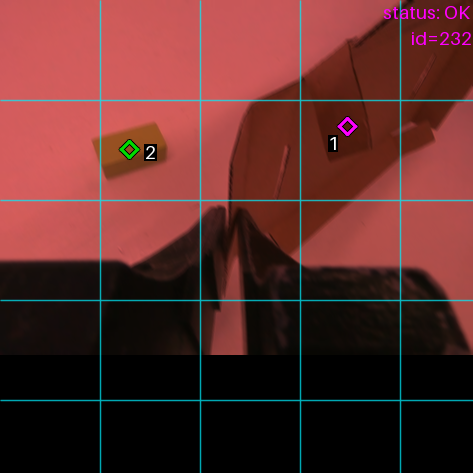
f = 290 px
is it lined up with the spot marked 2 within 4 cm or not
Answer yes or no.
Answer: No.
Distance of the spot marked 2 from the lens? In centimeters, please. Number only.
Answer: 22.1
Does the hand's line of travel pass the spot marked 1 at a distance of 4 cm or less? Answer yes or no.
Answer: No.
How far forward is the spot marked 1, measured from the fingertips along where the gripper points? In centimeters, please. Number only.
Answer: 3.2
